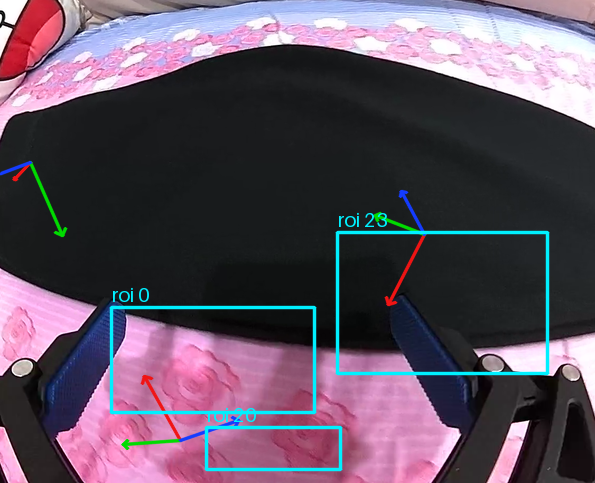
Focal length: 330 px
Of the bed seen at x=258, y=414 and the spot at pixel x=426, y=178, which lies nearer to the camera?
the bed seen at x=258, y=414
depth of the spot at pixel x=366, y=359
approx. 13.5cm
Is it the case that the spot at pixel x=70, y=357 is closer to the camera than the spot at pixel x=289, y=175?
yep
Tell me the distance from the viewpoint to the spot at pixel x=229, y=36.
approx. 31.4cm
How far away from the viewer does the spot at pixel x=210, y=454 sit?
approx. 11.5cm
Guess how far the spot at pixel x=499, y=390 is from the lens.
approx. 6.3cm
